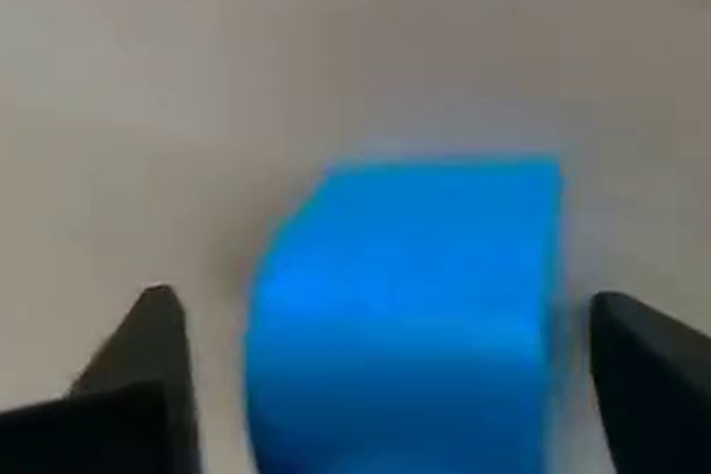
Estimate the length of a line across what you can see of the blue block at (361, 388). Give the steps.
True size ≈ 3.2 cm
Edges: (247, 387), (550, 392)
Apparent size = √((550 - 247)² + (392 - 387)²) = 303 px
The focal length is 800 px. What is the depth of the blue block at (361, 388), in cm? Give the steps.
Depth = focal length · true size / apparent size = 800 · 3.2 / 303 = 8.4 cm
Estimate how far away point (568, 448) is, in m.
0.124
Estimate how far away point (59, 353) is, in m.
0.140
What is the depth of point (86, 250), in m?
0.129
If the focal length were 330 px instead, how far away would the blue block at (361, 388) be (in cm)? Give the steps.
Depth = focal length · true size / apparent size = 330 · 3.2 / 303 = 3.5 cm
